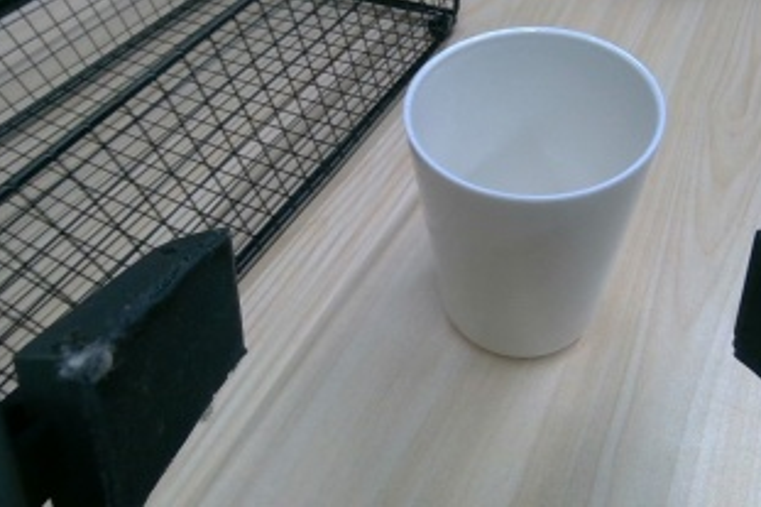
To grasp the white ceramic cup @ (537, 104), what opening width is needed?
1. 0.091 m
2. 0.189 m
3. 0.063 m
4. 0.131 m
3.
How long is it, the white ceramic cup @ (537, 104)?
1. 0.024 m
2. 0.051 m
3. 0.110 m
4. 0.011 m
3.
